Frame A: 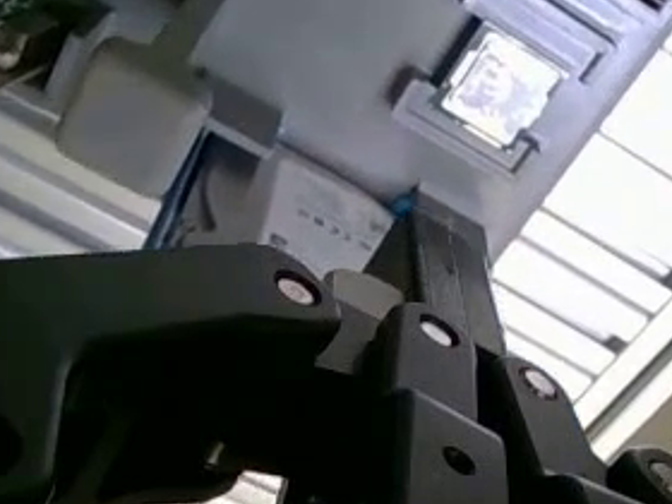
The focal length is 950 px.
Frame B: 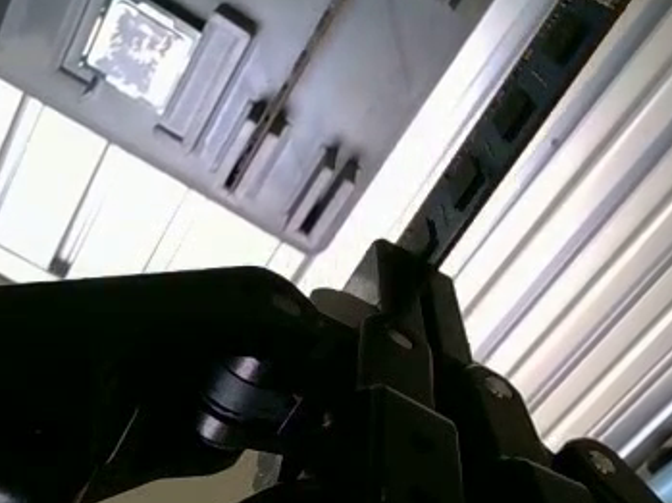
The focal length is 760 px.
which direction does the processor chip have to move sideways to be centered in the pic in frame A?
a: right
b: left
b: left
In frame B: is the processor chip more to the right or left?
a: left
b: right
a: left
